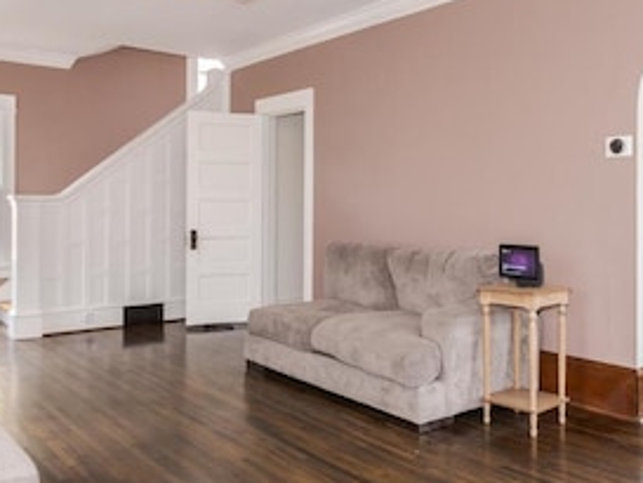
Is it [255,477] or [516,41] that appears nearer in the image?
[255,477]

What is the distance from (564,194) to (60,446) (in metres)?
3.19

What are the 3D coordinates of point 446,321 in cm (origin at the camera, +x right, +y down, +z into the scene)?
(73, 46, 390)

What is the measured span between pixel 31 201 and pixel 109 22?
185 cm

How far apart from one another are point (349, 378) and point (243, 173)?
10.5 feet

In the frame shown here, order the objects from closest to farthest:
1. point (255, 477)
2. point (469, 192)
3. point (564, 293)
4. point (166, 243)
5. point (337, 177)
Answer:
point (255, 477), point (564, 293), point (469, 192), point (337, 177), point (166, 243)

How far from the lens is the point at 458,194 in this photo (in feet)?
15.8

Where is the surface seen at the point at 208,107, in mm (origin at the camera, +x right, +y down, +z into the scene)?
(-1215, -1481, 7493)

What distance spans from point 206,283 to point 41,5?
282 centimetres

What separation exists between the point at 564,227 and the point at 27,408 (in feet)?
11.4

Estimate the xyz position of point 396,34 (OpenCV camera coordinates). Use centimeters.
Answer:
(61, -164, 527)

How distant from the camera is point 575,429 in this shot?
374 cm

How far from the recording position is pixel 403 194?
5.28 m

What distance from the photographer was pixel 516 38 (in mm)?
4339

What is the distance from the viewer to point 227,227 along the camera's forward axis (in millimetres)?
6750

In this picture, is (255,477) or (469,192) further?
(469,192)

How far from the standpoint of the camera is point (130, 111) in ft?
28.0

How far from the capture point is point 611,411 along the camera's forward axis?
394cm

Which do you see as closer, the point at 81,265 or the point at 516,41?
the point at 516,41

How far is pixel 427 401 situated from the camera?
374cm

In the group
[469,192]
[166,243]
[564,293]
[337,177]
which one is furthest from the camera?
[166,243]

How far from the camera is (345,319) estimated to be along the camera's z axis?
14.4 ft

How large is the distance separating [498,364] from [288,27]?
3610 mm
